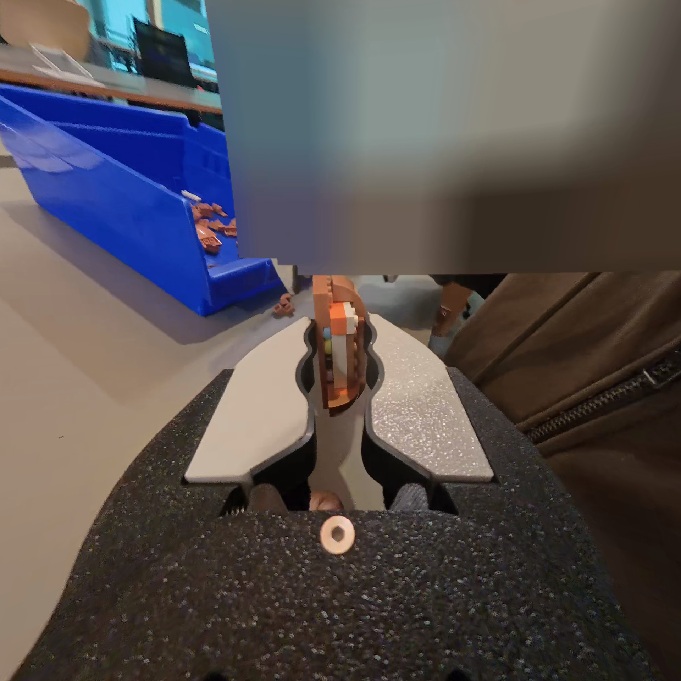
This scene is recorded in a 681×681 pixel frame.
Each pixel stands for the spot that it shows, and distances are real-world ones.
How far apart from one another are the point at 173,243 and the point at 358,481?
21.5cm

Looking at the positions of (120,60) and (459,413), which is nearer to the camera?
(459,413)

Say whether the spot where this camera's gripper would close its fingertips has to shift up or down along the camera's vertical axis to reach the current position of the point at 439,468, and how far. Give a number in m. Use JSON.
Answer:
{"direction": "down", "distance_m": 0.038}

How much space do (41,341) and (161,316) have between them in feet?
0.243

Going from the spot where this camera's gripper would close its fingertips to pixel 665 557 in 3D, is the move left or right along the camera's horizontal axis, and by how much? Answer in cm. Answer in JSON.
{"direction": "right", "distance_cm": 11.4}

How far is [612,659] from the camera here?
4.0 cm

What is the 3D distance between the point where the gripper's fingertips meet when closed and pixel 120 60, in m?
6.779

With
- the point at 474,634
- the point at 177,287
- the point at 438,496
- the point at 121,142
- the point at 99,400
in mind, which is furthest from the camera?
the point at 121,142

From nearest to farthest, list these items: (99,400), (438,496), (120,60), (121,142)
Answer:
(438,496), (99,400), (121,142), (120,60)

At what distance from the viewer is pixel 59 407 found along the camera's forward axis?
0.166 metres

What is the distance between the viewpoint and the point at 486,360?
0.220 metres

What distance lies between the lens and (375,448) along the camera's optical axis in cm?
7.0

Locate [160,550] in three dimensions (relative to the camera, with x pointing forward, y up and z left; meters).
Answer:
(0.051, -0.038, 0.032)

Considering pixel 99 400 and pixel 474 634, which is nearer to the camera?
pixel 474 634

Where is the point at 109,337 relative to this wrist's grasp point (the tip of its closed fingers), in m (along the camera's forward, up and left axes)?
(0.068, -0.007, 0.171)

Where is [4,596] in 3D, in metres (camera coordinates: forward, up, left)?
(0.109, -0.097, 0.128)

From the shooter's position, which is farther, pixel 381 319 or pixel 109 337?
pixel 109 337

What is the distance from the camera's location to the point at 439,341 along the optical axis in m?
0.345

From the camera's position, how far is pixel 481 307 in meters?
0.254

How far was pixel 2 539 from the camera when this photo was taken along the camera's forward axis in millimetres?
120

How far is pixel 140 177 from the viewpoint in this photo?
19.2 centimetres

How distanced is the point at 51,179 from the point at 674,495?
47.4 centimetres

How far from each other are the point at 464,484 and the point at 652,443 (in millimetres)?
116

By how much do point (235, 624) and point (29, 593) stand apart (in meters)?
0.141

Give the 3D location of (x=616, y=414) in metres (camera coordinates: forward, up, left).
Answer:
(0.131, -0.034, -0.126)

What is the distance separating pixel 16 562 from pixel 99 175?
9.71 inches

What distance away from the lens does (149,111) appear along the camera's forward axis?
1.218ft
